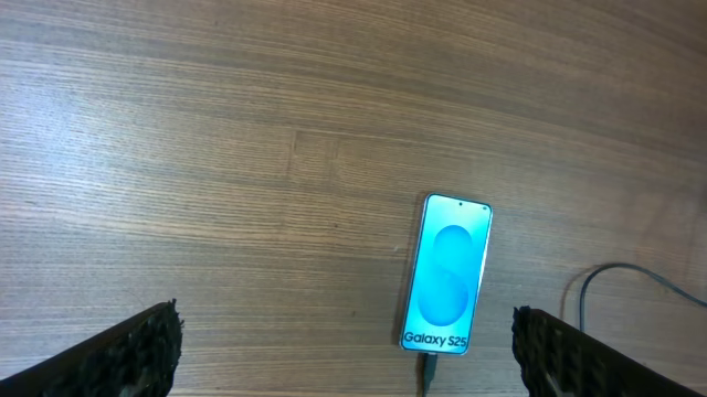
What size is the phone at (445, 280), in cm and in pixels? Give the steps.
True size ≈ 14.4 cm
Endpoints: (433, 351), (460, 198)
Size in pixels = √((460 − 433)² + (351 − 198)²) = 155 px
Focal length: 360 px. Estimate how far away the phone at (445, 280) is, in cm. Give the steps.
Distance from the camera = focal length × true size / size in pixels = 360 × 14.4 / 155 = 33.4 cm
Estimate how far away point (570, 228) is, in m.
0.38
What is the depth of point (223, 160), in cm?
28.9
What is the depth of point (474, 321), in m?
0.35
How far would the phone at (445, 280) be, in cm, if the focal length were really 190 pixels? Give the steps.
Distance from the camera = focal length × true size / size in pixels = 190 × 14.4 / 155 = 17.7 cm
